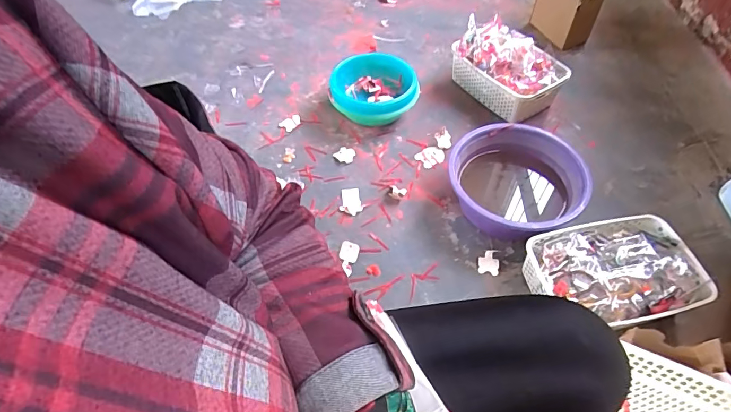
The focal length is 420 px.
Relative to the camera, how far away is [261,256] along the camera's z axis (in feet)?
0.937

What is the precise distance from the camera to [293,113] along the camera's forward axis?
119.3 cm

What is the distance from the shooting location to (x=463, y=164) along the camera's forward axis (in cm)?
97.0

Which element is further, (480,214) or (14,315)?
(480,214)

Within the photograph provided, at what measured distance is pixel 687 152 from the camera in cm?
107.1

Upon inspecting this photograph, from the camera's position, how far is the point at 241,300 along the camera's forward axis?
0.229 metres

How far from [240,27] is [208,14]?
0.483ft

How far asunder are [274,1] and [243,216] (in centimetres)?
167.2

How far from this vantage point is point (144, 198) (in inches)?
6.57

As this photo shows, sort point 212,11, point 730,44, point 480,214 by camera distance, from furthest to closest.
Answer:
point 212,11, point 730,44, point 480,214

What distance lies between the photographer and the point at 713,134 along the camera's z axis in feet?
3.642

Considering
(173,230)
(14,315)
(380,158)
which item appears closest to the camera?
(14,315)

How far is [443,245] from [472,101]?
489 millimetres

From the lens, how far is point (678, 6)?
1.431 metres

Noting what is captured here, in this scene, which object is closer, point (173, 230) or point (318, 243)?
point (173, 230)

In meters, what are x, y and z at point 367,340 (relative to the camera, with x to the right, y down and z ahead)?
(0.001, 0.084, 0.263)

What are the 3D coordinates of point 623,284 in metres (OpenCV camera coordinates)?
(0.458, 0.139, 0.750)

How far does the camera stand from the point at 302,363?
25.1cm

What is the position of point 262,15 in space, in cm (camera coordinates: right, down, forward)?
(-38.7, -71.4, 158.0)

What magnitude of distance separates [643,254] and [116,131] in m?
0.860

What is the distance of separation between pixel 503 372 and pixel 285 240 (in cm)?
24.2

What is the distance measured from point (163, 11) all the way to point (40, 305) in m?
1.846
